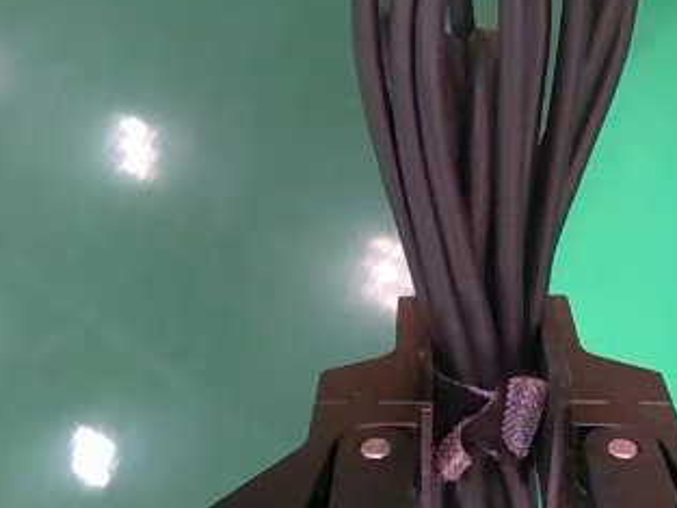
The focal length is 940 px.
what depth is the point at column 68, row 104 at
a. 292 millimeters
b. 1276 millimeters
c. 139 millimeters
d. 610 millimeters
d
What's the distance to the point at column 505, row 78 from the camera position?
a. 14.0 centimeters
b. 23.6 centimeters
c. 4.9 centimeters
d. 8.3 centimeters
a
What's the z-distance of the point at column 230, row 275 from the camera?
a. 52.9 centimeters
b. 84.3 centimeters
a
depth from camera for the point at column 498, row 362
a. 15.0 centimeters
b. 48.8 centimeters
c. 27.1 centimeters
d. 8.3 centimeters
a
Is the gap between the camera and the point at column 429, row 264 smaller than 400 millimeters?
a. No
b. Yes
b
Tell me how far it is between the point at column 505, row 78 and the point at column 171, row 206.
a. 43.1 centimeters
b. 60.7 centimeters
a
